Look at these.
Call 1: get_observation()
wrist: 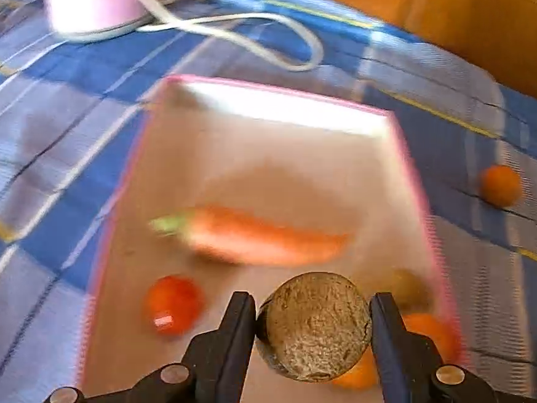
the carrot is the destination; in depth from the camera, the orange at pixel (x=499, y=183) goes closer
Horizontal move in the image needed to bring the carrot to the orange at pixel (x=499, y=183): right.
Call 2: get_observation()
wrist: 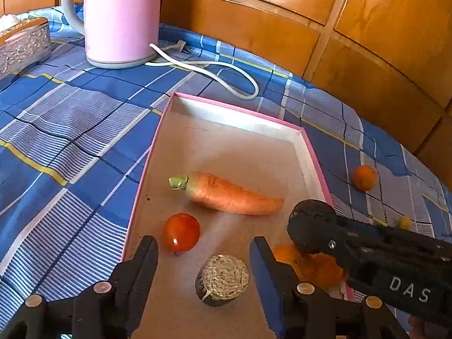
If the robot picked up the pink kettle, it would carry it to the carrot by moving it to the right in the frame.
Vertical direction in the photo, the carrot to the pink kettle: up.
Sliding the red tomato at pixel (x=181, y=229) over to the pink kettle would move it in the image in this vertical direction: up.
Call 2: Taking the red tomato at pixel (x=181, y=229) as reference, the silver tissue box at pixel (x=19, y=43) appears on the left side in the photo.
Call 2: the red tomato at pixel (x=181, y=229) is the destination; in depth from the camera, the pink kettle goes closer
